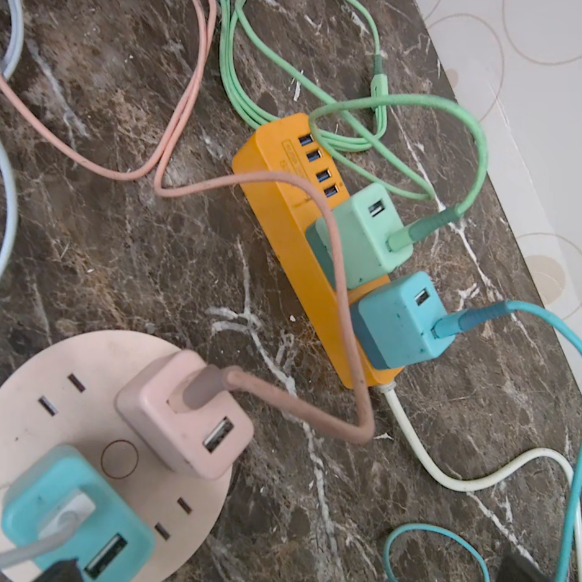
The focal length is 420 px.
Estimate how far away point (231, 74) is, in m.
0.258
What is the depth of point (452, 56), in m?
0.428
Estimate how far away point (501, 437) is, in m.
0.363
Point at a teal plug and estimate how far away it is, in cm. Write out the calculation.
Position in the image: (395, 316)
Edge pixels: (385, 285), (417, 362)
Span in the image = √((417 - 385)² + (362 - 285)²) = 83 px
True span ≈ 4.2 cm
Distance from the camera = focal length · true span / span in the image = 420 · 4.2 / 83 = 21.3 cm
